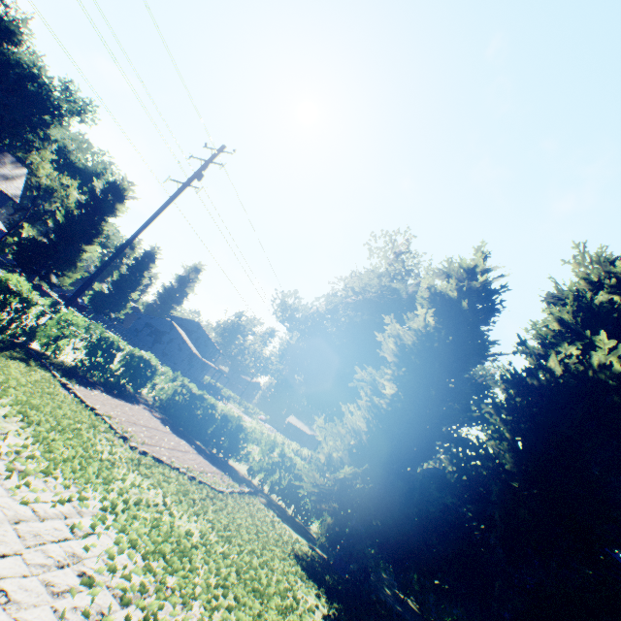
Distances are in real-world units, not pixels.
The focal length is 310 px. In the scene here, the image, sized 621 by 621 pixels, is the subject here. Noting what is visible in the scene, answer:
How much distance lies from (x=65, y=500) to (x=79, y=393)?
20.6ft

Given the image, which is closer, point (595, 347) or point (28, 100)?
point (595, 347)

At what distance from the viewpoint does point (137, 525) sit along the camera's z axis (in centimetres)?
509

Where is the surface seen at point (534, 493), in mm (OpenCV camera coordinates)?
(6038, 4938, 8383)

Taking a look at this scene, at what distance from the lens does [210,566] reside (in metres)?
5.15

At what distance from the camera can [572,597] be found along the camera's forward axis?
21.6 feet

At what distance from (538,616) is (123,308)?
5803cm

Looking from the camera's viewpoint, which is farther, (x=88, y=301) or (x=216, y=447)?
(x=88, y=301)

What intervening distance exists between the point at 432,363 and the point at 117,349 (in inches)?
485

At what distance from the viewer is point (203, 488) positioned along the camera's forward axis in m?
8.37

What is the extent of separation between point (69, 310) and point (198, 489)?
7.69m

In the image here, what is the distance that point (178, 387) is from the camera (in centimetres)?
1592

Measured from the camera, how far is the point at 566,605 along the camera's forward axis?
6441 mm

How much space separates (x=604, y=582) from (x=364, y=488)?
637 cm

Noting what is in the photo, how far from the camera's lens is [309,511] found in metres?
11.6

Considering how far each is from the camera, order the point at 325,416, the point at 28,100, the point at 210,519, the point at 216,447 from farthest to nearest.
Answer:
1. the point at 28,100
2. the point at 325,416
3. the point at 216,447
4. the point at 210,519

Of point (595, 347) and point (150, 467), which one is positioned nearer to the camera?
point (150, 467)

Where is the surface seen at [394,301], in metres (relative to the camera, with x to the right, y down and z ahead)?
(7.05, -0.77, 26.08)

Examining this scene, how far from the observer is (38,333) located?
33.3 ft

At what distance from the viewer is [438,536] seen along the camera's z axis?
848 cm

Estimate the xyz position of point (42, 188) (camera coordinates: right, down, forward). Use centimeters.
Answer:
(-3902, -1771, 4516)

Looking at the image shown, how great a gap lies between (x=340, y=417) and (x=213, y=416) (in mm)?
21152

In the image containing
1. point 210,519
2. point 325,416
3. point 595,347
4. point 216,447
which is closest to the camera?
point 210,519
